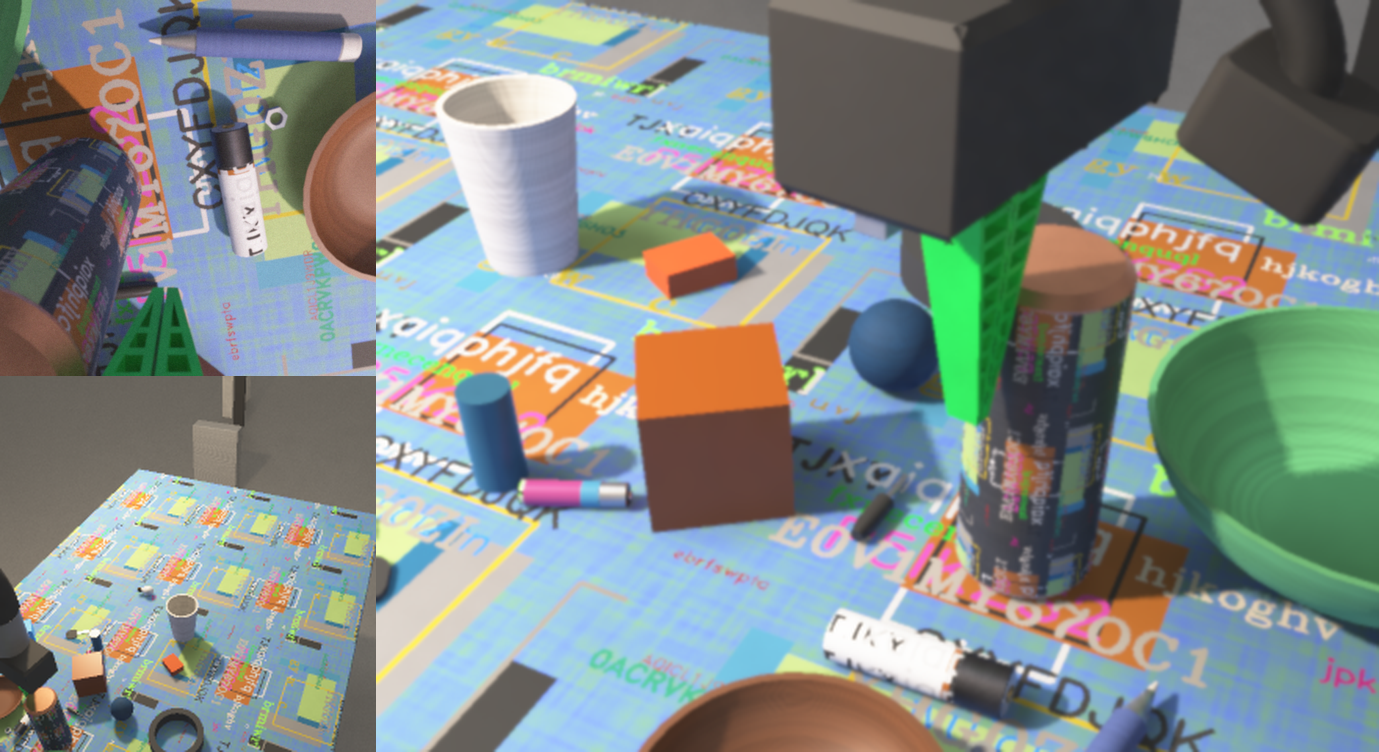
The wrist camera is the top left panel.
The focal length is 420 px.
Range to the marker at (265, 43)? In inches, please. Return JSON.

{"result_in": 7.1}

Tell me: the battery at (239, 188) or the can at (45, 264), which is nearer the camera? Return JSON.

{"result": "can"}

Quick check: how far is the plug at (134, 289) from the nut at (280, 122)? In inches, please. Return JSON.

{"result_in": 4.6}

